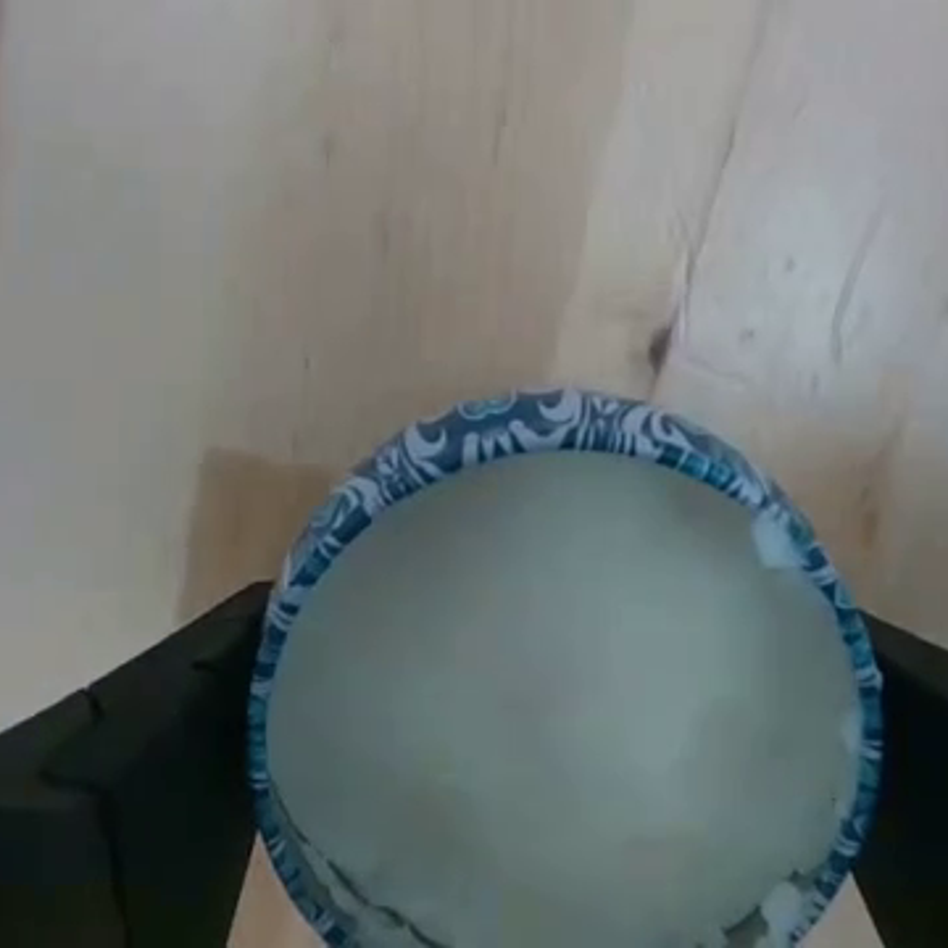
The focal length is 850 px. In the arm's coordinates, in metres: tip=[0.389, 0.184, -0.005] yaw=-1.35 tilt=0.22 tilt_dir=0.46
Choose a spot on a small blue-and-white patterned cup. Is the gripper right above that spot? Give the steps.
Small blue-and-white patterned cup: at (564, 688)
Spot straight below the gripper: (540, 623)
Offset right in the image ≈ 0.001 m
Offset up in the image ≈ 0.003 m
Image right, in the arm's axes = (cos(yaw), sin(yaw)) = (cos(-1.35), sin(-1.35)) = (0.219, -0.976)
Image up, in the arm's axes = (-sin(yaw), cos(yaw)) = (0.976, 0.219)
Move = offset right · image right + offset up · image up = 0.001 · (0.219, -0.976) + 0.003 · (0.976, 0.219) = (0.003, 0.000) m
Goal = tip + move = (0.389, 0.184) + (0.003, 0.000) = (0.392, 0.184) m
Length of the move = √(0.003² + 0.000²) = 0.003 m
Lined up (within 0.02 m)? 0.003 < 0.02, so yes
